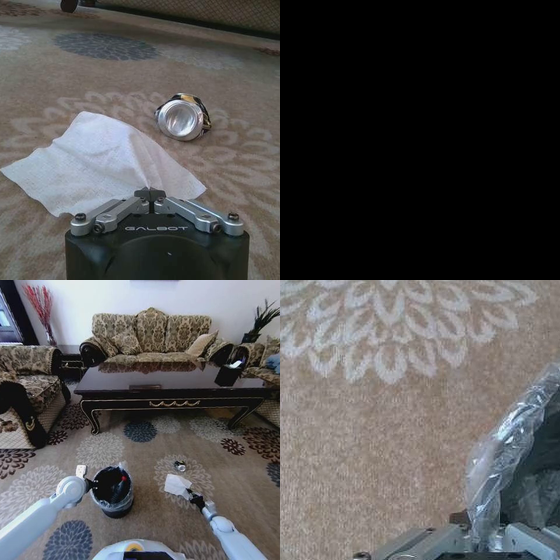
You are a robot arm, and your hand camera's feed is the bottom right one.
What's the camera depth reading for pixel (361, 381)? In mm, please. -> approx. 492 mm
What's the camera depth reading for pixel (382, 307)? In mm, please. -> approx. 542 mm
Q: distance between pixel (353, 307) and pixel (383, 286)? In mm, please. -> approx. 55 mm
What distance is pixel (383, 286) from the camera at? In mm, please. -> approx. 559 mm
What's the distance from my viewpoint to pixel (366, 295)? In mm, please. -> approx. 553 mm
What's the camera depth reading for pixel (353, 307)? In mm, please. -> approx. 545 mm
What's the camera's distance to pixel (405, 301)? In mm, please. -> approx. 546 mm
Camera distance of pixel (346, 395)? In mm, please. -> approx. 485 mm
